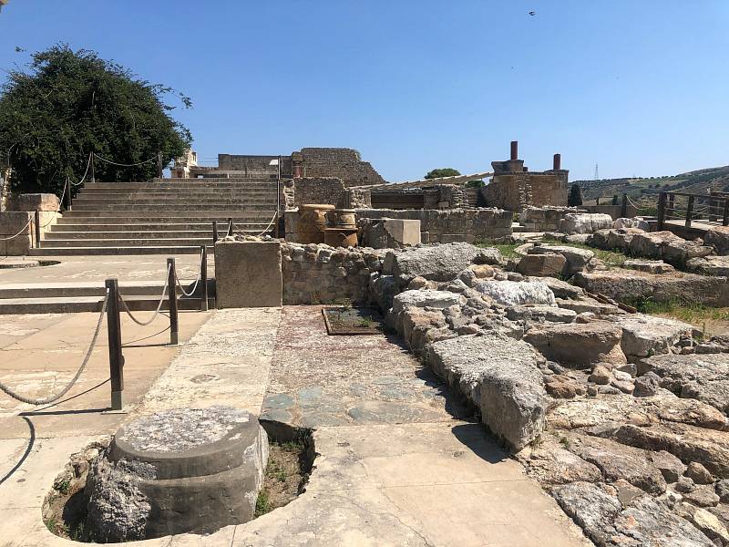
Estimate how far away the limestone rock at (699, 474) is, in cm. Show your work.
Opposite edges: (688, 464), (711, 483)
Physical size ≈ 17.2 cm
Apparent size = √((711 - 688)² + (483 - 464)²) = 30 px
Focal length ≈ 540 px
Distance from the camera = focal length × physical size / apparent size = 540 × 17.2 / 30 = 309.6 cm
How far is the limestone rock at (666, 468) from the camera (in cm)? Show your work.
Opposite edges: (653, 451), (677, 481)
Physical size ≈ 22.2 cm
Apparent size = √((677 - 653)² + (481 - 451)²) = 38 px
Distance from the camera = focal length × physical size / apparent size = 540 × 22.2 / 38 = 315.5 cm
